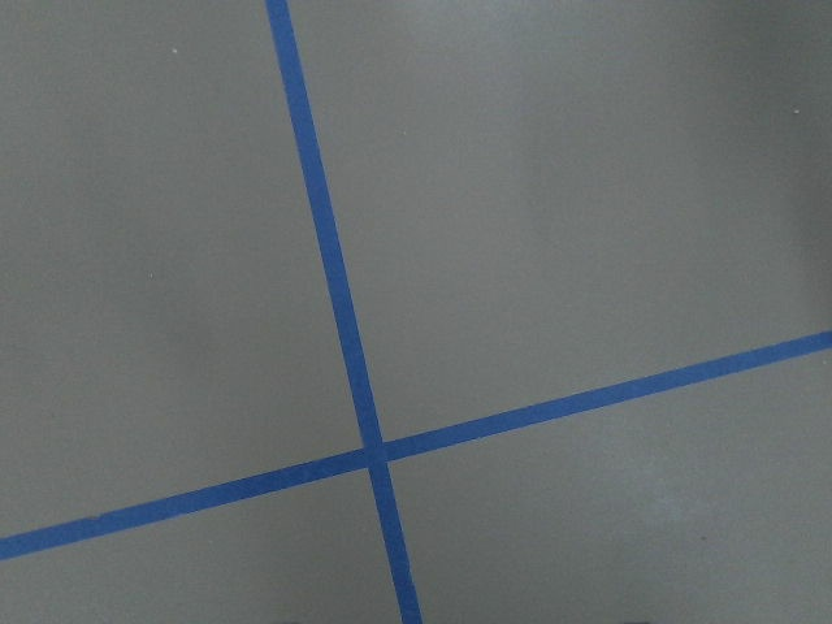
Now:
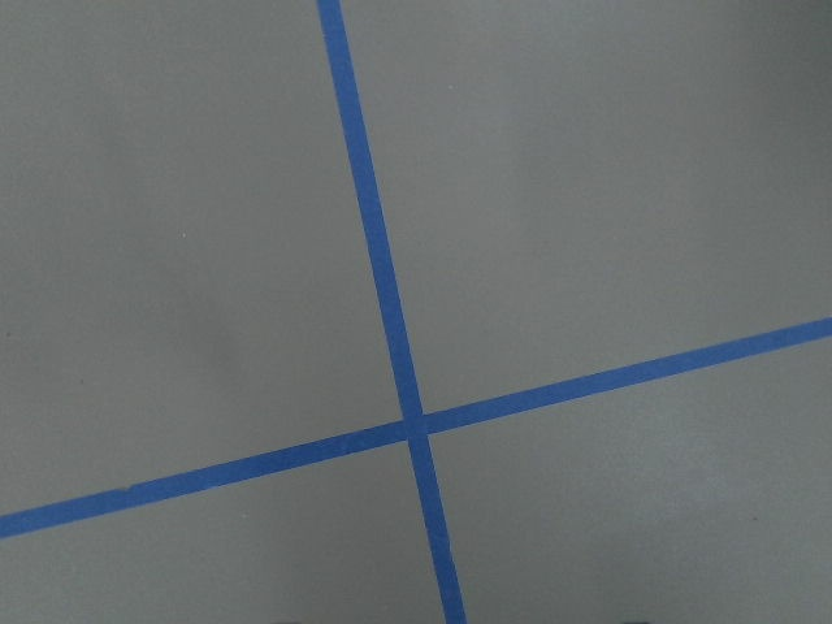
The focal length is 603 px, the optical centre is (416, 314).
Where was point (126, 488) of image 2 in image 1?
[96, 516]
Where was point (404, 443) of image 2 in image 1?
[365, 471]
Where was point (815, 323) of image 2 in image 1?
[758, 350]
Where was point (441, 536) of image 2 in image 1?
[401, 559]
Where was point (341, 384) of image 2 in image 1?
[303, 414]
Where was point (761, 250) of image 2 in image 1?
[705, 282]
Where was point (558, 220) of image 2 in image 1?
[510, 256]
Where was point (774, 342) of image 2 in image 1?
[719, 369]
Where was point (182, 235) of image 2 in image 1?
[149, 275]
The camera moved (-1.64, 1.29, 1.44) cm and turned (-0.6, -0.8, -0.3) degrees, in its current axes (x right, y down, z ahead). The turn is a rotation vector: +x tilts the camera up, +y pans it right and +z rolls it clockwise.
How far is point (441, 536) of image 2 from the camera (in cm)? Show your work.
In image 1: (401, 559)
Lens distortion: small
Corrected for the turn = (401, 559) rotated by (0.6, 0.8, 0.3) degrees = (408, 552)
Disparity in x = 408 - 441 = -33 px
Pixels from centre = 408 - 416 = -8 px
Depth = (focal length × move right - pixels from centre × move ahead) / disparity = (603 × (-1.64) - (-8) × 1.44) / (-33) = (-988.92 - (-11.52)) / (-33) = -977.4 / (-33) = 29.6 cm
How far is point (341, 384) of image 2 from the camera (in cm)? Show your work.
In image 1: (303, 414)
Lens distortion: small
Corrected for the turn = (303, 414) rotated by (0.6, 0.8, 0.3) degrees = (311, 407)
Disparity in x = 311 - 341 = -30 px
Pixels from centre = 311 - 416 = -105 px
Depth = (focal length × move right - pixels from centre × move ahead) / disparity = (603 × (-1.64) - (-105) × 1.44) / (-30) = (-988.92 - (-151.2)) / (-30) = -837.72 / (-30) = 27.9 cm
